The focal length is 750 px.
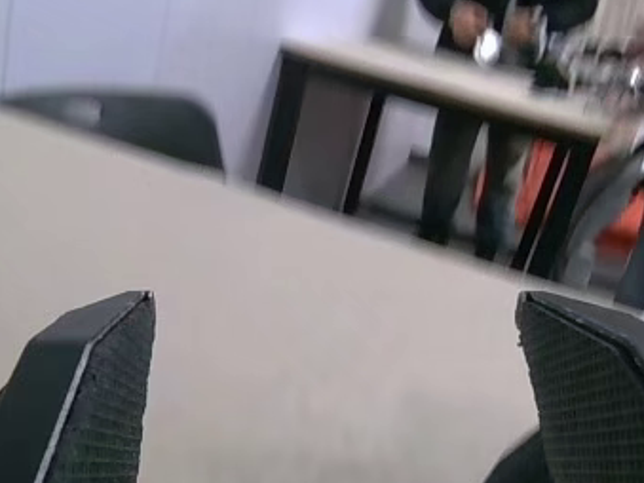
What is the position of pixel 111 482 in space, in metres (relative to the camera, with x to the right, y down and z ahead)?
(-0.023, 0.026, 0.079)

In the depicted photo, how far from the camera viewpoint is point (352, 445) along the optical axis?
1.043 feet

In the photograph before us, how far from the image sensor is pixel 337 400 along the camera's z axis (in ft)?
1.149

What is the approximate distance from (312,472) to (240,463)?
0.029 metres

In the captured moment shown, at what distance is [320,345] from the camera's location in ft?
1.308

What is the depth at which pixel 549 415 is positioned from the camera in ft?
0.319

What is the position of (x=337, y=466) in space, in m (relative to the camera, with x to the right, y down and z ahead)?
(0.006, 0.091, 0.300)

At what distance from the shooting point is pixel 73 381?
71 millimetres

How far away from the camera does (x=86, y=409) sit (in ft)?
0.236

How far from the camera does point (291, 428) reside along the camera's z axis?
31.8cm

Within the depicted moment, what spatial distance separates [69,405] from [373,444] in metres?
0.269

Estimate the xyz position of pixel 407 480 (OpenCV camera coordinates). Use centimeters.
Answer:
(3.4, 9.7, 30.4)

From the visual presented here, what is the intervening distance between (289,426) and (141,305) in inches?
9.09

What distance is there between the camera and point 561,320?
9.4 centimetres

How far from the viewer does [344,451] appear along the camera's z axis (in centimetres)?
31.2
